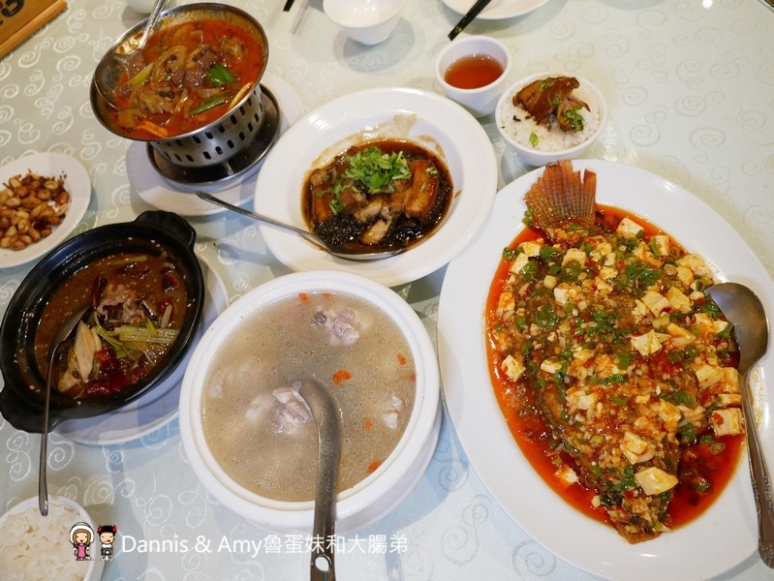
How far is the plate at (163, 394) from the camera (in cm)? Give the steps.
Edges: (222, 278), (79, 444)
True span ~ 22.0 cm
Span in the image = sqrt((222 - 79)**2 + (444 - 278)**2) = 219 px
Focal length ~ 670 px
Depth = focal length * true span / span in the image = 670 * 22.0 / 219 = 67.3 cm
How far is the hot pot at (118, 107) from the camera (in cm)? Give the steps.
Edges: (89, 89), (261, 89)
True span ~ 18.8 cm
Span in the image = 261 - 89 = 172 px
Depth = focal length * true span / span in the image = 670 * 18.8 / 172 = 73.2 cm
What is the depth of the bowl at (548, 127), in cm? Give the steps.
Edges: (496, 117), (603, 117)
True span ~ 10.9 cm
Span in the image = 603 - 496 = 107 px
Depth = focal length * true span / span in the image = 670 * 10.9 / 107 = 68.3 cm
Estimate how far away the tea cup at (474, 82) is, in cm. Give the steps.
Edges: (476, 35), (476, 117)
True span ~ 8.9 cm
Span in the image = 117 - 35 = 82 px
Depth = focal length * true span / span in the image = 670 * 8.9 / 82 = 72.7 cm
